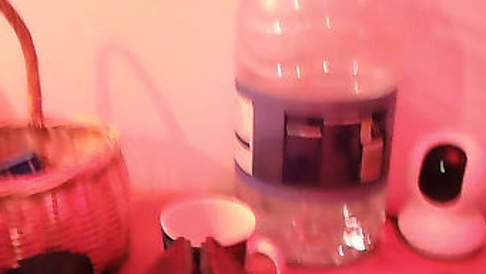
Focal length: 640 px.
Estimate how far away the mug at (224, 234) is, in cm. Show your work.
True size ~ 11.3 cm
Opposite edges: (165, 208), (284, 260)
Size in pixels = sqrt((284 - 165)**2 + (260 - 208)**2) = 130 px
Distance = focal length * true size / size in pixels = 640 * 11.3 / 130 = 55.6 cm
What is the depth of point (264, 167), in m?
0.60
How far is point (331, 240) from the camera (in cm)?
60.9
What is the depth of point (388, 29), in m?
0.55
